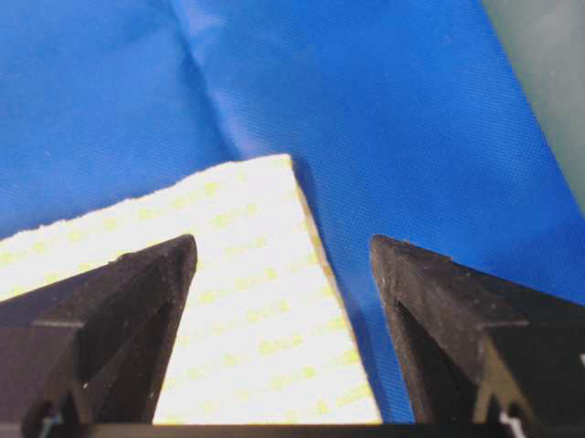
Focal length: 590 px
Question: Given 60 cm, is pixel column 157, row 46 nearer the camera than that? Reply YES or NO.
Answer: YES

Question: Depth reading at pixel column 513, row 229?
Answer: 25.5 cm

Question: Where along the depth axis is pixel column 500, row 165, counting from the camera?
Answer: 26.1 cm

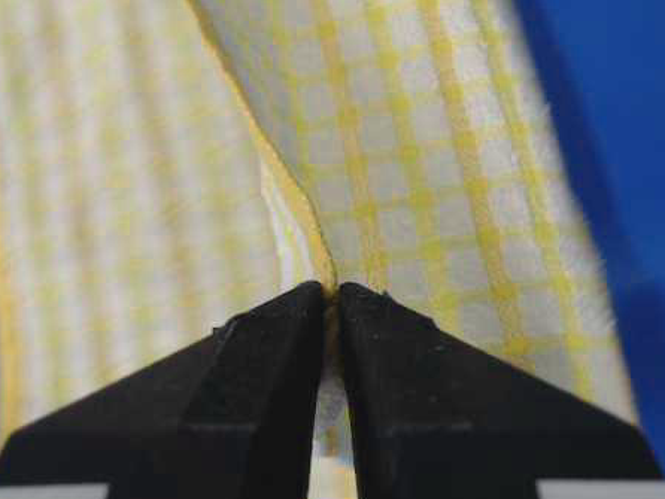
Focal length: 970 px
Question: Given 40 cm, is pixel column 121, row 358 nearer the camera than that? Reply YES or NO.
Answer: YES

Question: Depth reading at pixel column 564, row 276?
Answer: 22.6 cm

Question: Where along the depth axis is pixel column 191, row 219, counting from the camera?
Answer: 25.0 cm

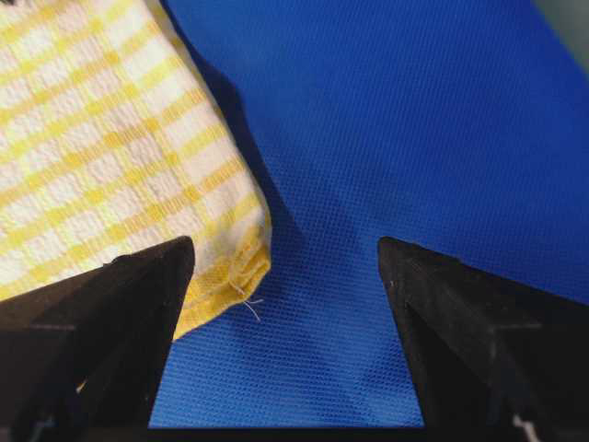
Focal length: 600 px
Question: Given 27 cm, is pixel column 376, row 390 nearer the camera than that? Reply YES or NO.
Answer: YES

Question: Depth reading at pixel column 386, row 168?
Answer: 20.2 cm

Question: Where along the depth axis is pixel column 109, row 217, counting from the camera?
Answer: 19.7 cm

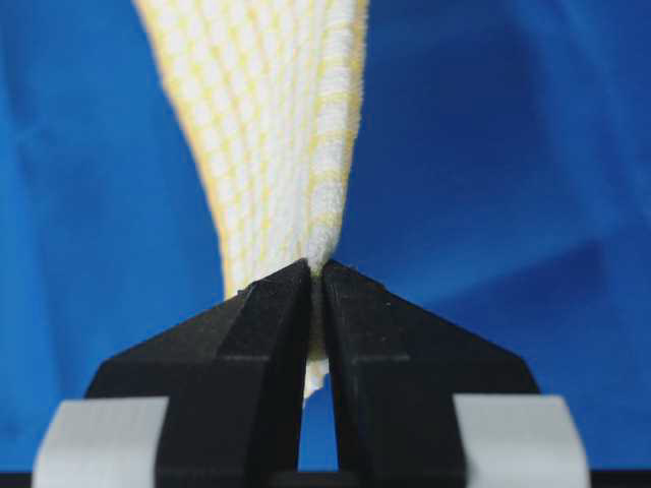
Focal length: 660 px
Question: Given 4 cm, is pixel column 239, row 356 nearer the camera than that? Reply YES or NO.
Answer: NO

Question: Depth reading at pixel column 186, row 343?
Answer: 9.3 cm

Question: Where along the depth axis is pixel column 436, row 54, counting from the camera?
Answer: 32.3 cm

